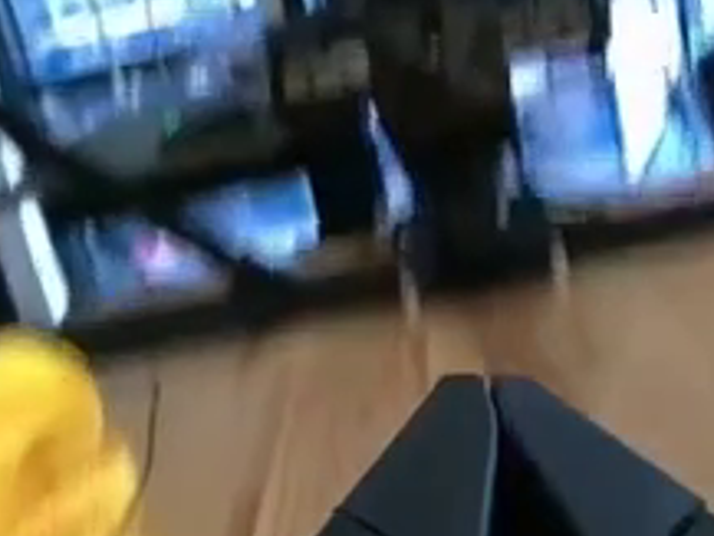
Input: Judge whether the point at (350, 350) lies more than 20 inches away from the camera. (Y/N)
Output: Y
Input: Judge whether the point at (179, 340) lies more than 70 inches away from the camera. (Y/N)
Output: N
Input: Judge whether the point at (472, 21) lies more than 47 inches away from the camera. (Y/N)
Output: N
